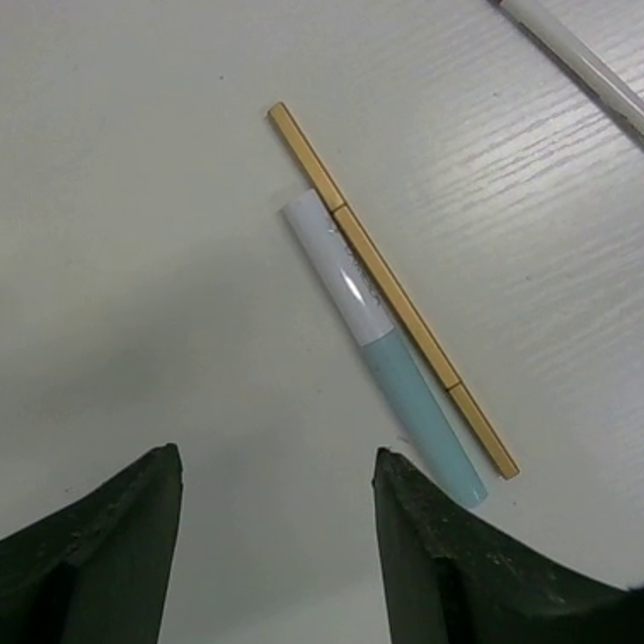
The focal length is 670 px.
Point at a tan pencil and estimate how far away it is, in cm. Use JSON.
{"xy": [283, 120], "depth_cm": 22.3}
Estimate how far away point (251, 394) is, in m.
0.25
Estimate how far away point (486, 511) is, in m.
0.24
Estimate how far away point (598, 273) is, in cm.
22.4
